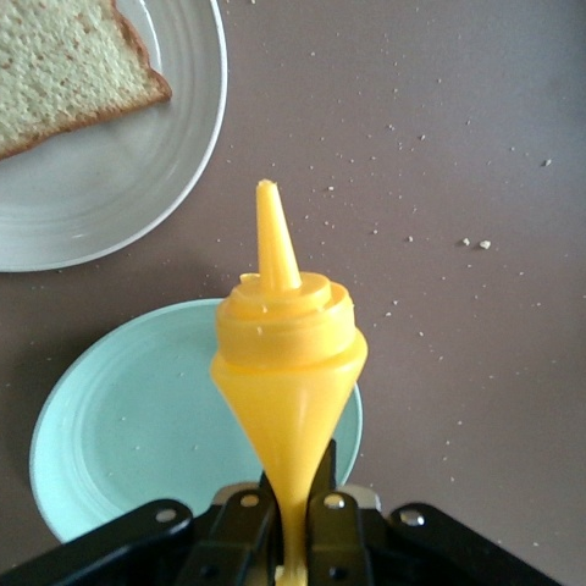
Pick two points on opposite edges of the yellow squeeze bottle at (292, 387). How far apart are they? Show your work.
Real size ≈ 3.6 cm
Edge pixels: (212, 366), (345, 401)
Size in pixels = √((345 − 212)² + (401 − 366)²) = 138 px
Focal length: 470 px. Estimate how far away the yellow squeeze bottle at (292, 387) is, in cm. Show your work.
Depth = focal length × real size / size in pixels = 470 × 3.6 / 138 = 12.3 cm
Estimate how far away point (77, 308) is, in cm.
26.2
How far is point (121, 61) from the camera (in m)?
0.22
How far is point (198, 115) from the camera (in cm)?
24.1
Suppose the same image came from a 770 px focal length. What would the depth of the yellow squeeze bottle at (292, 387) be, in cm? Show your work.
Depth = focal length × real size / size in pixels = 770 × 3.6 / 138 = 20.1 cm
